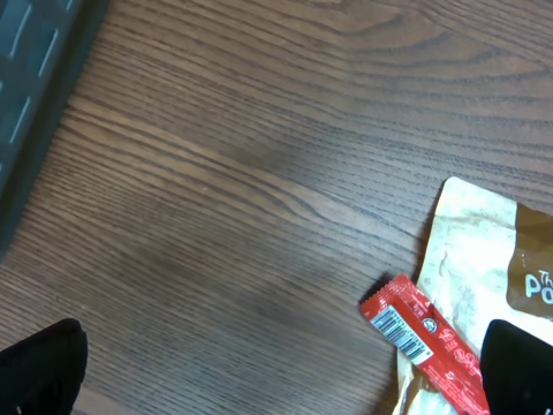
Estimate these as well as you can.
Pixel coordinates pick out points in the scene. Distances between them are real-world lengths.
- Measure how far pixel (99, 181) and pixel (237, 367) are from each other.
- 13.9 centimeters
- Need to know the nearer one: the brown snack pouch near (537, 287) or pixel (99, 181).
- the brown snack pouch near (537, 287)
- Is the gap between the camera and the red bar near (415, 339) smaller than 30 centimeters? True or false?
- true
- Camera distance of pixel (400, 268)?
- 21.9 centimeters
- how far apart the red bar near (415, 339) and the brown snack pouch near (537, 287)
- 7.0 centimeters
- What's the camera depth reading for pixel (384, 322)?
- 20.8 centimeters
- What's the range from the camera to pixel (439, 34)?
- 22.8 centimeters
